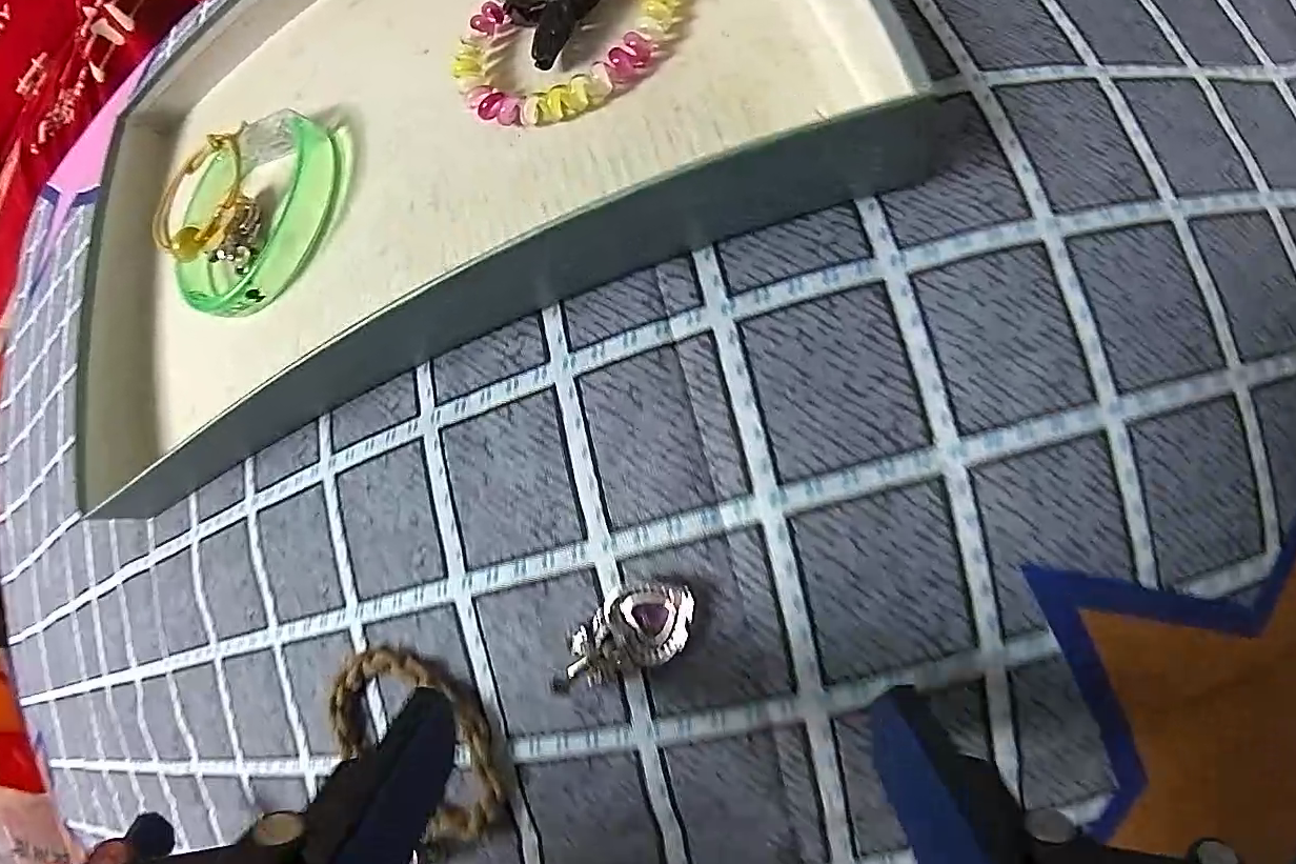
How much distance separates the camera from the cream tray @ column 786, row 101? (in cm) 12.7
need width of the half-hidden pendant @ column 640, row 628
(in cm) 1.6
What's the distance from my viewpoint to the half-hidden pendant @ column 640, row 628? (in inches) 5.5
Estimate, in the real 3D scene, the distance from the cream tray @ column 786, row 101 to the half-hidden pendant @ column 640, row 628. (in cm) 12.8
